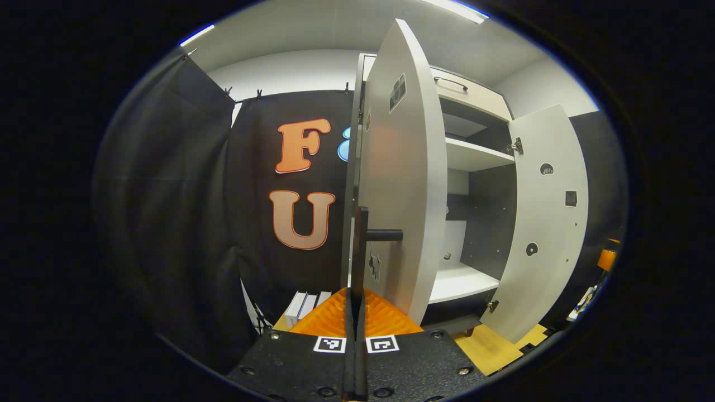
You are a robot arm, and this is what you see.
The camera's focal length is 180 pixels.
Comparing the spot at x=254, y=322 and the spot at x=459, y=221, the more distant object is the spot at x=254, y=322.
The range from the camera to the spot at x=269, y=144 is 26.3 cm.
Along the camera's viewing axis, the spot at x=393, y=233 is 9.7 cm out.
